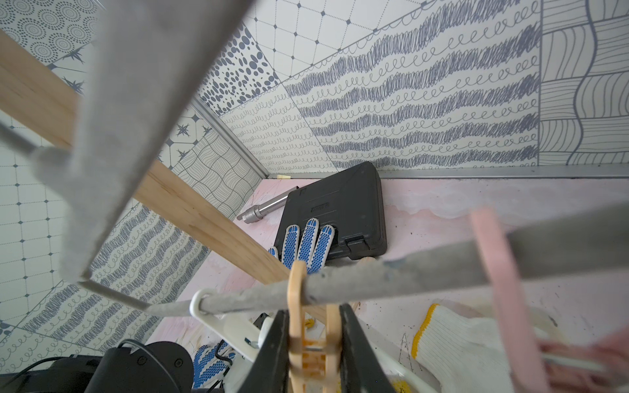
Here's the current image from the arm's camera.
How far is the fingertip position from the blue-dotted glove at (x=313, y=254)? approx 321 millimetres
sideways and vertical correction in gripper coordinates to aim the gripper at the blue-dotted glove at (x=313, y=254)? right by 1 millimetre; down by 193 millimetres
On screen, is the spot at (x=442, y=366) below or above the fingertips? below
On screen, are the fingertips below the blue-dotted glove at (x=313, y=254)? yes
